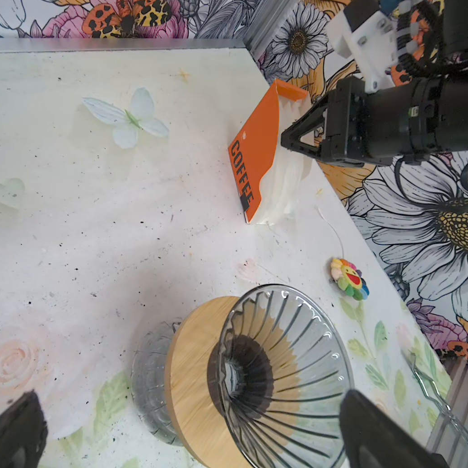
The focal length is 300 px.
how far in front of the tool tip is the dripper located at (286, 389), along the approach
0.098 m
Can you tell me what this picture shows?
A robot arm reaches for an orange-fronted box marked COFFEE on a pale, flower-decorated table, with a ribbed glass cone that has a wooden collar in the foreground.
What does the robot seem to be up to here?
It seems to be getting a coffee filter for making pour-over coffee.
